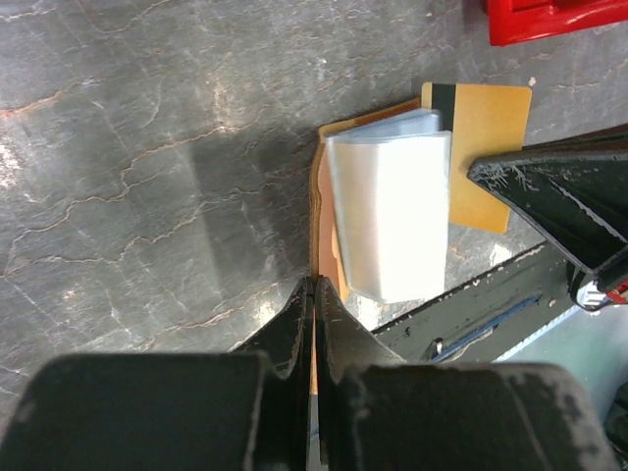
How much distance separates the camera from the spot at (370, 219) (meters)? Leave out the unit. 0.199
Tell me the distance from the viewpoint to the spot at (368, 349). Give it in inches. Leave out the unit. 3.2
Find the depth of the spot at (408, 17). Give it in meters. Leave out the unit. 0.200
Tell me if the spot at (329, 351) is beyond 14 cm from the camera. no
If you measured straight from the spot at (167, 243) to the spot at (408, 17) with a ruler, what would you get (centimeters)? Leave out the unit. 16.9
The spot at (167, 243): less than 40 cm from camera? yes
